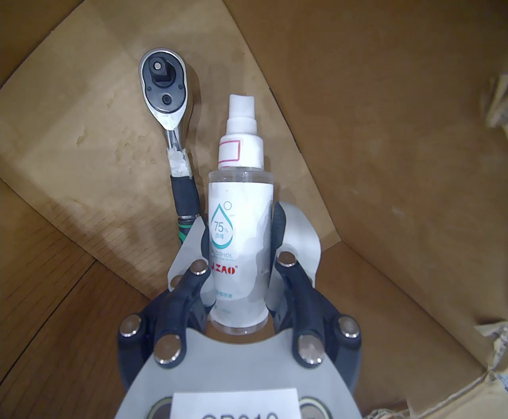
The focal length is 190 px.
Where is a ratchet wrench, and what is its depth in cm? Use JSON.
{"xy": [164, 89], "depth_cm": 12.0}
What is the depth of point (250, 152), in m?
0.11
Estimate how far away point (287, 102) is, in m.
0.14
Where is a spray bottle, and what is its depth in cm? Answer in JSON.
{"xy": [240, 191], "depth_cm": 10.9}
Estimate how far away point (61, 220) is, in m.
0.16
